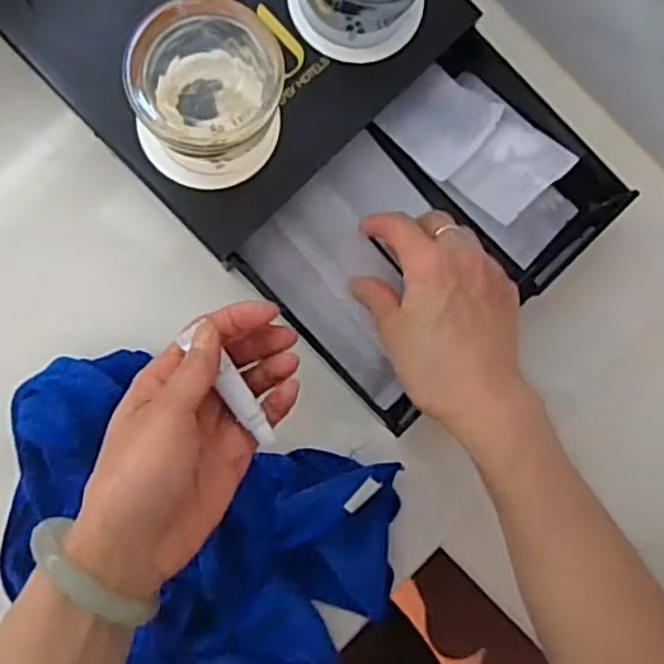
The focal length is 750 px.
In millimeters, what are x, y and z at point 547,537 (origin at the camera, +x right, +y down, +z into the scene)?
(109, 103, 385)

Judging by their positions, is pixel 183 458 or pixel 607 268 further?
pixel 607 268

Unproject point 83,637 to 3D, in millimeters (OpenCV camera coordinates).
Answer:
(-109, 133, 337)

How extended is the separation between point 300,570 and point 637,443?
250mm

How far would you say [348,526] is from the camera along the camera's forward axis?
490 millimetres

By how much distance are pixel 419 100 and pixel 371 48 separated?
0.164 ft

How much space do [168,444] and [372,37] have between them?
0.905ft

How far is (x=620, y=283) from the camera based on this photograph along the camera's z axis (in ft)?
1.714

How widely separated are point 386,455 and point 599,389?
0.158 meters

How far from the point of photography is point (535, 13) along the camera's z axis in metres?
0.505

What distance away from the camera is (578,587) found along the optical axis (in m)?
0.380

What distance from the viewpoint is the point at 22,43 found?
43.6 cm

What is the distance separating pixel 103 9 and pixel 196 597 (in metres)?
0.374

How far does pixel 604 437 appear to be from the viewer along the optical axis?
53.2 cm

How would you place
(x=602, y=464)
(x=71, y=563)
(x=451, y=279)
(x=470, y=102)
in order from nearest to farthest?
(x=71, y=563)
(x=451, y=279)
(x=470, y=102)
(x=602, y=464)

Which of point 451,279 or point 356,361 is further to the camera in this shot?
point 356,361

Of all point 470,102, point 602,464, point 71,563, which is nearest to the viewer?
point 71,563

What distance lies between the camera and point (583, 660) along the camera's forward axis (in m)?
0.379

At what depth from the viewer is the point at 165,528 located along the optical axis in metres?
0.352

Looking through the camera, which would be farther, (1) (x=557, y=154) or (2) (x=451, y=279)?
(1) (x=557, y=154)

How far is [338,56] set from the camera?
1.470ft

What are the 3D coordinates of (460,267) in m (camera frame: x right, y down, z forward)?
(0.071, -0.037, 0.414)

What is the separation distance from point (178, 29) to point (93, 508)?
232 millimetres
